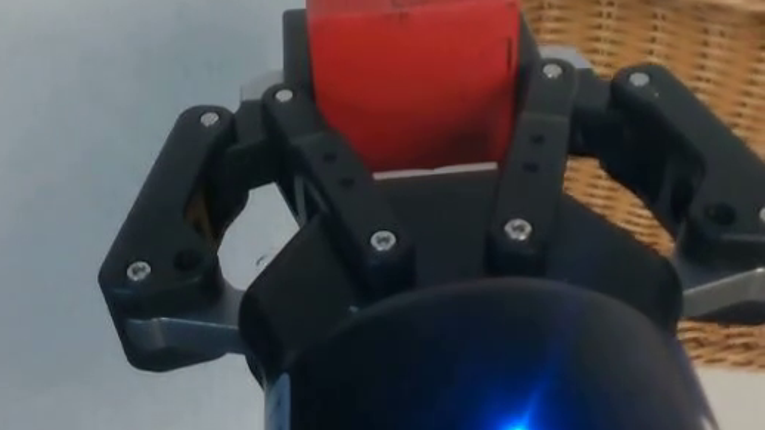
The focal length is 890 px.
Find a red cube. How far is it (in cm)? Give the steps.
Pixel: (411, 34)
Endpoints: (311, 57), (518, 38)
Size in pixels = sqrt((518 - 311)^2 + (57 - 38)^2) = 208 px
True size ≈ 4.2 cm
Depth = focal length * true size / size in pixels = 890 * 4.2 / 208 = 18.0 cm
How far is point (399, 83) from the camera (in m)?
0.185
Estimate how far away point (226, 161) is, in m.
0.183
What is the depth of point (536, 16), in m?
0.395
